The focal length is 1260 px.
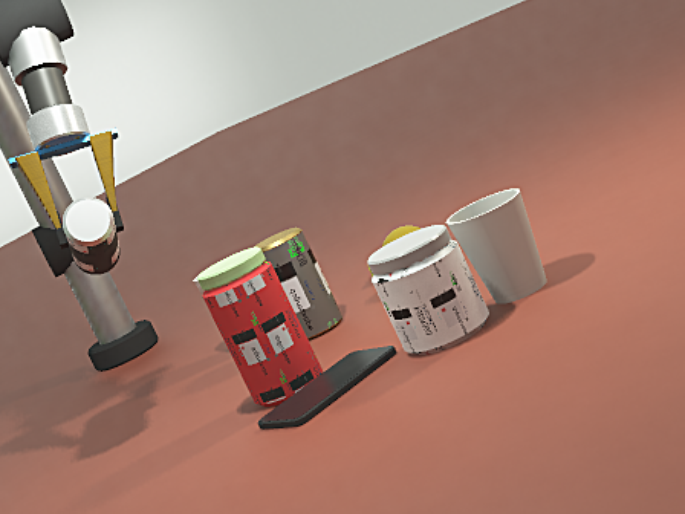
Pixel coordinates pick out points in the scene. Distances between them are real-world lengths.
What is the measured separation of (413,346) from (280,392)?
149mm

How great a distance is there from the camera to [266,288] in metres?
1.246

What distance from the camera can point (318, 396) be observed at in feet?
3.924

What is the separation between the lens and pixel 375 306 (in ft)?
4.851

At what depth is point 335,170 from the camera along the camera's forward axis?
2956 millimetres

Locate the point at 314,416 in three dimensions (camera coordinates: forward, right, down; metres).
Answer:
(1.171, -0.026, 0.148)

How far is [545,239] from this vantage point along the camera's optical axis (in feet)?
4.662

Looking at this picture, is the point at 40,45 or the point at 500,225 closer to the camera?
the point at 500,225

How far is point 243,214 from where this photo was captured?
2939 millimetres

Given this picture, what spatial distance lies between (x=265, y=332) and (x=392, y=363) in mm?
129

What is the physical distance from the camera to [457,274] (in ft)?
3.887

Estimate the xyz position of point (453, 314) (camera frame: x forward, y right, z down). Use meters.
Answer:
(1.179, 0.103, 0.053)

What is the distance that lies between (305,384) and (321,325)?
0.203 meters

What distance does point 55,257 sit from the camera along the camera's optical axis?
1.816m

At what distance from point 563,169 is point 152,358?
63.5 centimetres
